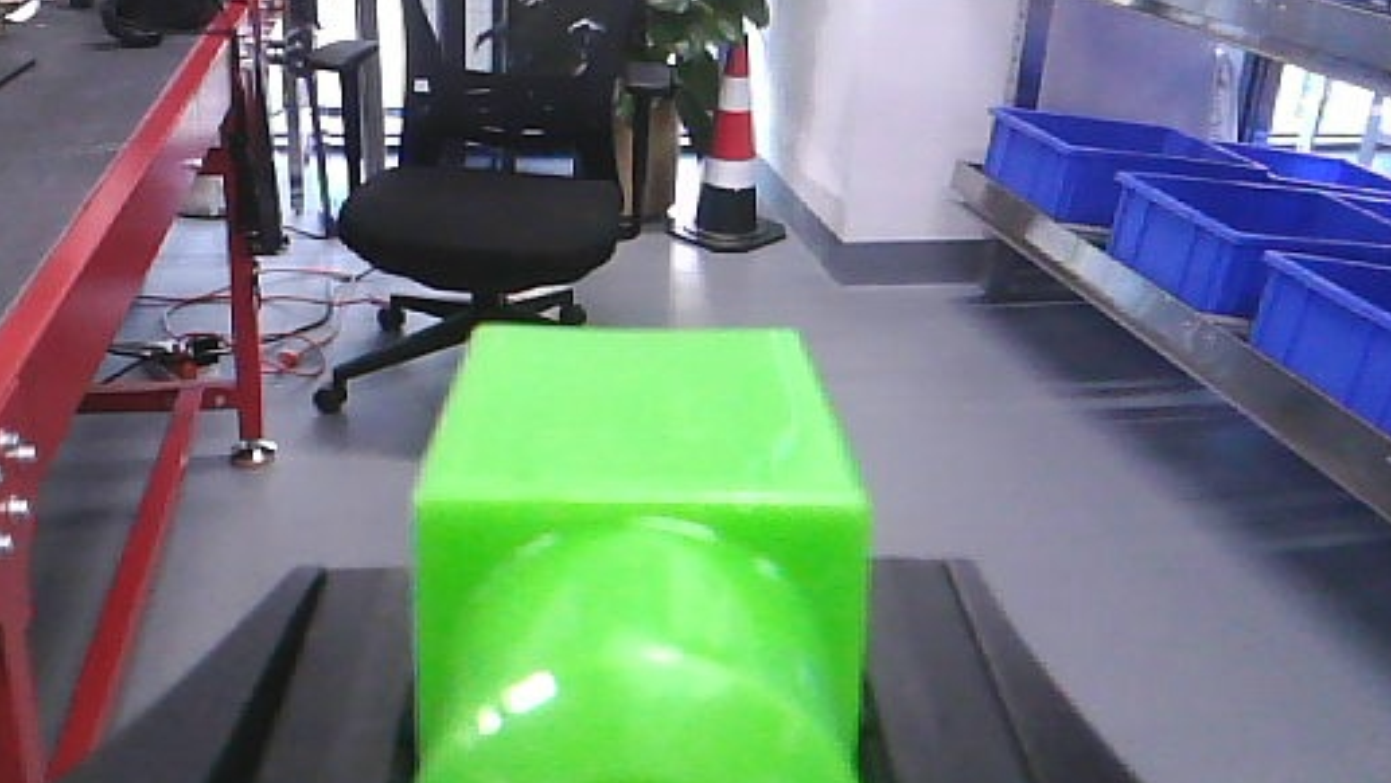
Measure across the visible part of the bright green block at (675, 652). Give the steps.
True size ≈ 2.9 cm
Edges: (417, 650), (861, 654)
Size in the image = √((861 − 417)² + (654 − 650)²) = 444 px
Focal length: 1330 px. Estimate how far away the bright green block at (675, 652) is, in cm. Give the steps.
Distance = focal length × true size ÷ size in the image = 1330 × 2.9 ÷ 444 = 8.7 cm
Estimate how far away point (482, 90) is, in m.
2.488
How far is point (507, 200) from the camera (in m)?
2.307
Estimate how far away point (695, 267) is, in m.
3.060
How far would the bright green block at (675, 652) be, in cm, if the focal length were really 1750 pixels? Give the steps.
Distance = focal length × true size ÷ size in the image = 1750 × 2.9 ÷ 444 = 11.4 cm
